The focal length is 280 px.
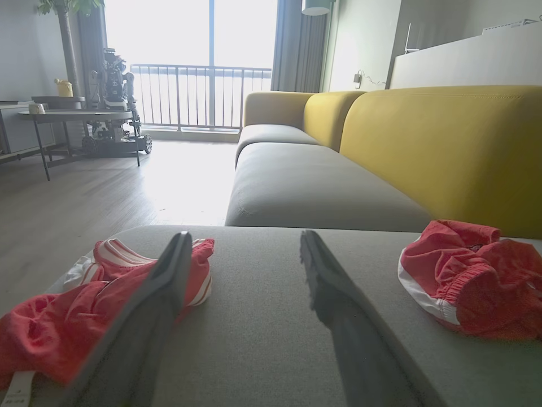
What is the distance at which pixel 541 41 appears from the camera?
91.2 cm

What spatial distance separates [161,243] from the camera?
46.5 centimetres

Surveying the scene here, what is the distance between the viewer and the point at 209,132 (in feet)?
13.04

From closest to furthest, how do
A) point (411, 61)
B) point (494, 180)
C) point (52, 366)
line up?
point (52, 366)
point (494, 180)
point (411, 61)

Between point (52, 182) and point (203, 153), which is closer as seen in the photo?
point (52, 182)

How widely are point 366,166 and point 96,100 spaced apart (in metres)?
2.67

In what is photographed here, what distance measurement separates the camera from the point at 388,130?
119.0 cm

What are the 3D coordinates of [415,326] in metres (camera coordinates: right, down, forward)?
(0.162, 0.139, 0.318)

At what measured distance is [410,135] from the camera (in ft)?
3.37

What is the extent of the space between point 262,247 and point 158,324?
0.40 meters

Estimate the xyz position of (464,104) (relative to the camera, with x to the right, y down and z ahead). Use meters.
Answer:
(0.539, -0.277, 0.819)

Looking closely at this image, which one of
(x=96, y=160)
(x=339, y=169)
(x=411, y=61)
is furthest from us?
(x=96, y=160)

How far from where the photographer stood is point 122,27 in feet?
11.56

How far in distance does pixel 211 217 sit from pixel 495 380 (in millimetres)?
1401

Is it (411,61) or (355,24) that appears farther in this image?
(355,24)

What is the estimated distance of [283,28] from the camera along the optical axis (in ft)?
11.74

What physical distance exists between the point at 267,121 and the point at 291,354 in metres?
2.91

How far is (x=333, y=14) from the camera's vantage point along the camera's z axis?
320.8 cm

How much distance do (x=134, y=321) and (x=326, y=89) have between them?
12.085 ft

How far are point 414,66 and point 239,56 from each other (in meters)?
2.80

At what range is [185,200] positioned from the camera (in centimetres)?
175.7

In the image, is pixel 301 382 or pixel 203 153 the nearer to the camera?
pixel 301 382

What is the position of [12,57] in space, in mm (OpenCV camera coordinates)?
(-2382, -1365, 2288)
